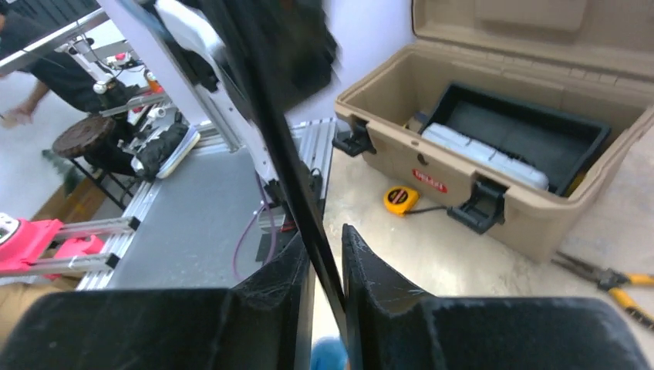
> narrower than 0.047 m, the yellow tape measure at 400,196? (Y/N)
N
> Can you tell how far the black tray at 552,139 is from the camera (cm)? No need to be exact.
55 cm
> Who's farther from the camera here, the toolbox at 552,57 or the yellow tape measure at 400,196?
the yellow tape measure
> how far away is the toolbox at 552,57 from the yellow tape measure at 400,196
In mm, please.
334 mm
